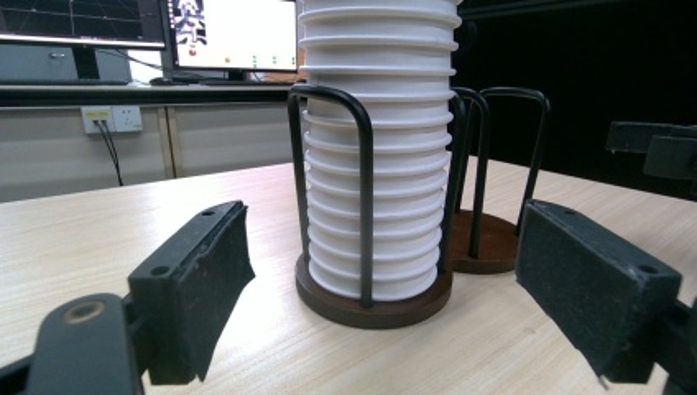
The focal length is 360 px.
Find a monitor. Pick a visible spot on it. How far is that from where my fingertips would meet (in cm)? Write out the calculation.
Where the fingertips would meet: pixel (379, 221), depth ≈ 11.4 cm
Monitor: pixel (234, 37), depth ≈ 171.2 cm
Forward = object depth - fingertip depth = 171.2 - 11.4 = 159.8 cm
Right of the fingertips ≈ -56.2 cm
Down from the fingertips ≈ -78.2 cm
Total distance = √(forward² + right² + down²) = √(159.8² + (-56.2)² + (-78.2)²) = 186.6 cm
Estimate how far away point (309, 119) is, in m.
0.196
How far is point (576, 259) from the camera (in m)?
0.077
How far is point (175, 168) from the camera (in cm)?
144.1
